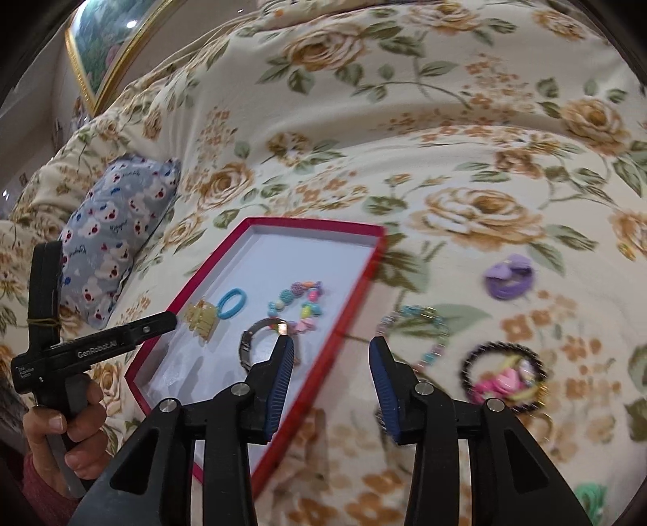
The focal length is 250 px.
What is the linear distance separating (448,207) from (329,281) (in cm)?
16.6

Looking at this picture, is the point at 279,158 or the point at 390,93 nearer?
the point at 390,93

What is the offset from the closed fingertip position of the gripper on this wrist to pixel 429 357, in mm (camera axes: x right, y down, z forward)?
(75, 24, 41)

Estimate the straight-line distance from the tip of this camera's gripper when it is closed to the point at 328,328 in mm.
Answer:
92

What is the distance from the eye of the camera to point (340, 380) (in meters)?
0.183

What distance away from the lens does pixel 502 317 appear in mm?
165

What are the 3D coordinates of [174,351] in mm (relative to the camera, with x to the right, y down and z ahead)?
(-188, 90, 253)

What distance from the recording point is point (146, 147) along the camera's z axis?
1.986 ft

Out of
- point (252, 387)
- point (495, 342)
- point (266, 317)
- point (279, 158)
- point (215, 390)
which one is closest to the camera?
point (252, 387)

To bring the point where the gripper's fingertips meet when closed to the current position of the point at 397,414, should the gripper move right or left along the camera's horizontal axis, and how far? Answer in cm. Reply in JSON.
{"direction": "right", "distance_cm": 2.1}

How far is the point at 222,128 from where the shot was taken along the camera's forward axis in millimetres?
488

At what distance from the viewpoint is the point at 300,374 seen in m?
0.198

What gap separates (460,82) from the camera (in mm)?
304

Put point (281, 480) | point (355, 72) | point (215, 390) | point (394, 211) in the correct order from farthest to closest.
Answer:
point (355, 72) > point (394, 211) > point (215, 390) > point (281, 480)

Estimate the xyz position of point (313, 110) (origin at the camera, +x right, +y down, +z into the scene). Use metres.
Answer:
(-0.031, -0.340, 0.423)

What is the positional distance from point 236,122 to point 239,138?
41 millimetres

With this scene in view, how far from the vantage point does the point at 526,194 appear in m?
0.231

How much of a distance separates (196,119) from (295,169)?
34.8 centimetres

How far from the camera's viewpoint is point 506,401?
12.3 centimetres

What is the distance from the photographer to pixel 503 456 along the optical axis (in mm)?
43

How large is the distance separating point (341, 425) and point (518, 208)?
0.293 meters

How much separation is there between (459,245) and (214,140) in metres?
0.593

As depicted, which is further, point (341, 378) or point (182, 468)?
point (341, 378)

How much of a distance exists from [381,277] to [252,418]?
198 millimetres

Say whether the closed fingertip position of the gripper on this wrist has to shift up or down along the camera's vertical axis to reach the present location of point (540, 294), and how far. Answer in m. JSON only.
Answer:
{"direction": "up", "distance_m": 0.022}

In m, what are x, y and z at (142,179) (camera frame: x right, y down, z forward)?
(-0.559, -0.296, 0.550)

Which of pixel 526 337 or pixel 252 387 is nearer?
pixel 252 387
